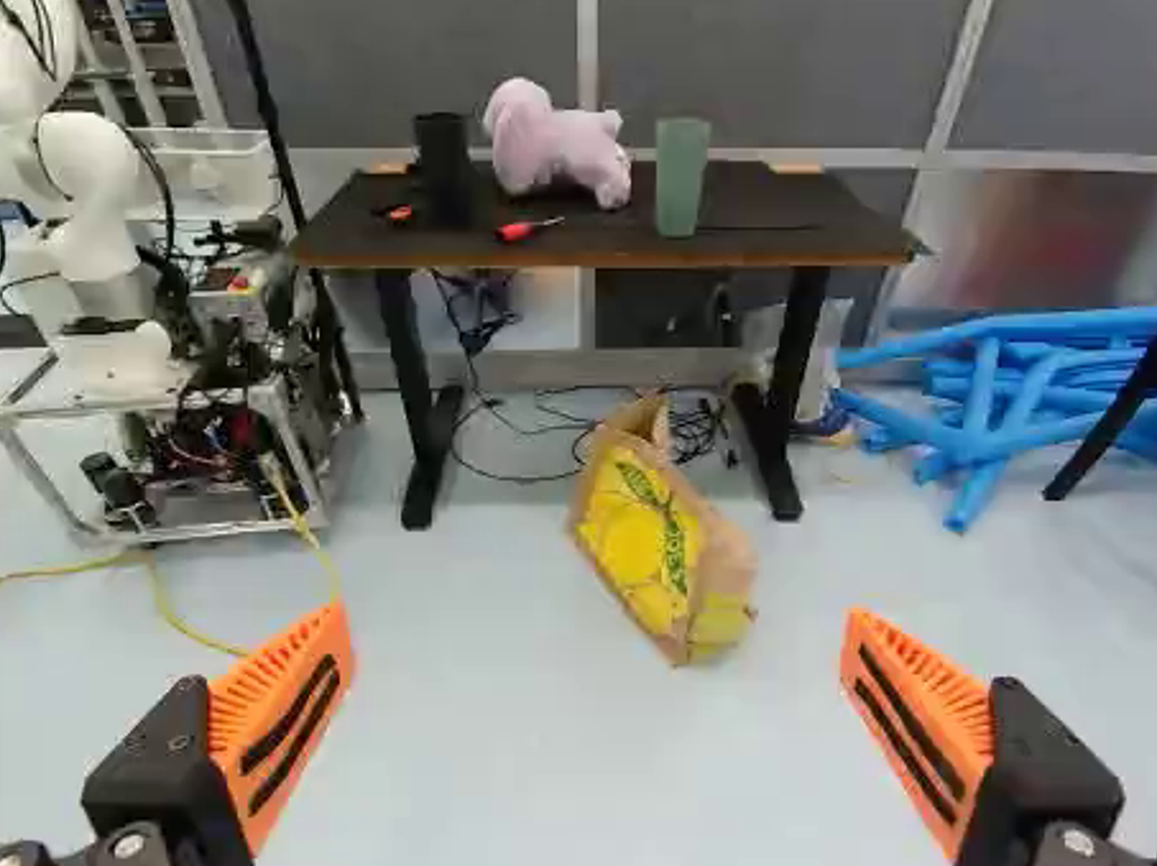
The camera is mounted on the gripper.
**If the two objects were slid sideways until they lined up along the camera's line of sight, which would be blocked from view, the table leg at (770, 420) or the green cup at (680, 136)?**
the table leg

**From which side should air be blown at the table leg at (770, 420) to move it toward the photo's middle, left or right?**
right

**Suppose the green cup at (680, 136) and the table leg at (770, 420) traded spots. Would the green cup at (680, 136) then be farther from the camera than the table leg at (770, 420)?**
yes

